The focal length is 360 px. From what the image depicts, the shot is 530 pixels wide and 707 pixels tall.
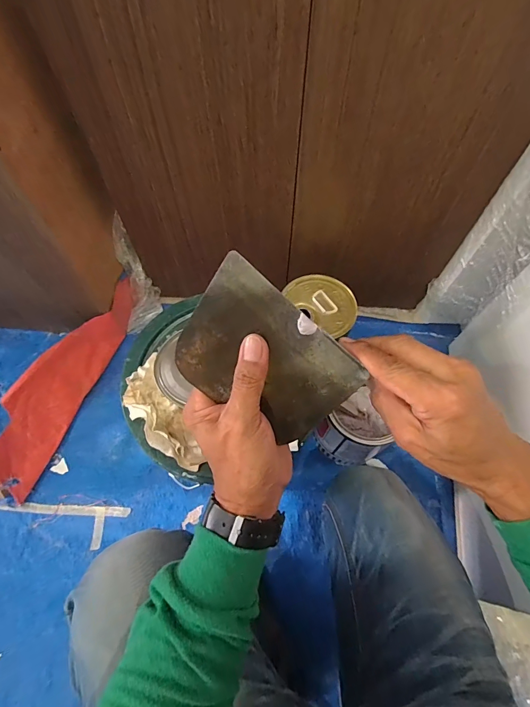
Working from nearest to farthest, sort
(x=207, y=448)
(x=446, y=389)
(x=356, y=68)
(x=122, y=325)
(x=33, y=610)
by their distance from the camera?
(x=446, y=389)
(x=207, y=448)
(x=356, y=68)
(x=33, y=610)
(x=122, y=325)

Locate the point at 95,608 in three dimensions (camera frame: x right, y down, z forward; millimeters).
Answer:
(-152, 228, 325)

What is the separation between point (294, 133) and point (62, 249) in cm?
46.0

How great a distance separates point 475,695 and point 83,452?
783mm

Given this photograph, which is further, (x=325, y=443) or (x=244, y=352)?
(x=325, y=443)

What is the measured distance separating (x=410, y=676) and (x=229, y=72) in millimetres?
772

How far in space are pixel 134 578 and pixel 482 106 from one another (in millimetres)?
728

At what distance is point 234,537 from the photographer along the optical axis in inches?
10.48

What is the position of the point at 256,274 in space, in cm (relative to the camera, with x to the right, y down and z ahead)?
(-0.6, -5.9, 27.2)

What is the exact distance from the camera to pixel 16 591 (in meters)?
0.712

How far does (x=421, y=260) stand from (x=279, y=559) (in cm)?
71.1

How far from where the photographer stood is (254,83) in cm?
51.0

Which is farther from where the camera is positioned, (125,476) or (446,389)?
(125,476)

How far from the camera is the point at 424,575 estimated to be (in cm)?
46.1

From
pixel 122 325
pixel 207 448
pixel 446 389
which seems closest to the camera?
pixel 446 389

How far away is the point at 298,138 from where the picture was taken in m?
0.576

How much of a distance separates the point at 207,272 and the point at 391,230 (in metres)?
0.426

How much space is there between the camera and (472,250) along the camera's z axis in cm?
71.8

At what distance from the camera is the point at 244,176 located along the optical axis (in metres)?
0.641

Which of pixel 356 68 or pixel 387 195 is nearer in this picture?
pixel 356 68

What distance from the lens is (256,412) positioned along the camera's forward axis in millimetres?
269

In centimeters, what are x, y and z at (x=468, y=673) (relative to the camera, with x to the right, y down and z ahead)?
(22.3, 35.0, 39.9)

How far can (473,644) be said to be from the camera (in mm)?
419
